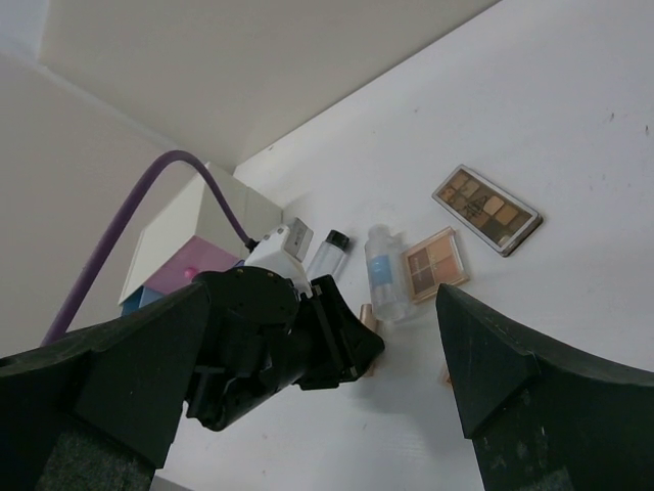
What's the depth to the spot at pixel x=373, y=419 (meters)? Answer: 0.407 meters
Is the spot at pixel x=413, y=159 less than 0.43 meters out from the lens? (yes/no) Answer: no
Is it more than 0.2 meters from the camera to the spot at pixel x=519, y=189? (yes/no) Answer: yes
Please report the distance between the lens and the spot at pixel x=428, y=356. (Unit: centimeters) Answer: 39.5 centimeters
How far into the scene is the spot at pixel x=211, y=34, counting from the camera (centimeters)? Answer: 72.7 centimeters
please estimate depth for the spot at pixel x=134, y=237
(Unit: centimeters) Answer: 89.7 centimeters
